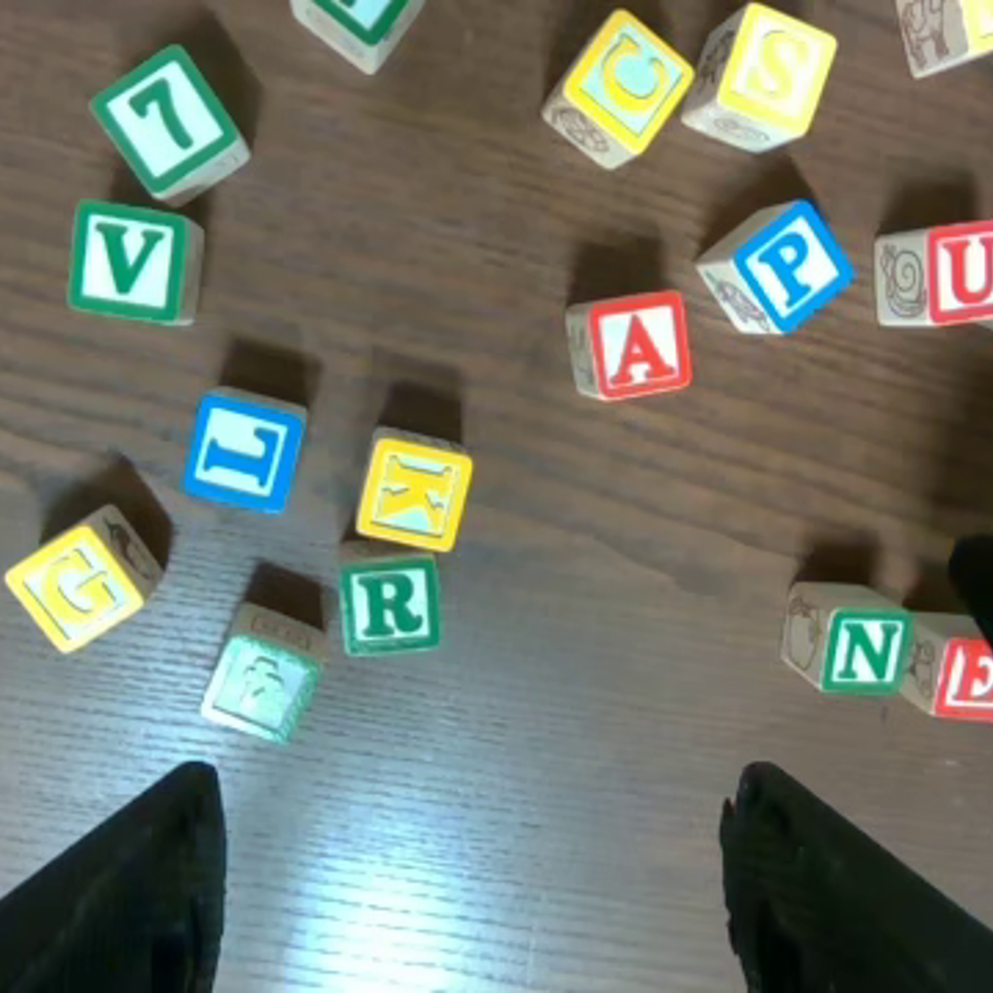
**Of the two objects the yellow-faced cube at 770,53 and the green-framed cube at 139,246, which is at the smaller distance from the gripper's fingertips?**
The green-framed cube

**As the camera sees it, how much left or right, up or down, and forward or back does the yellow cube at 420,467 need to travel to get to the yellow-faced cube at 770,53? In centimeters, please. No need to be exact.**
10 centimetres right, 12 centimetres up, 1 centimetre back

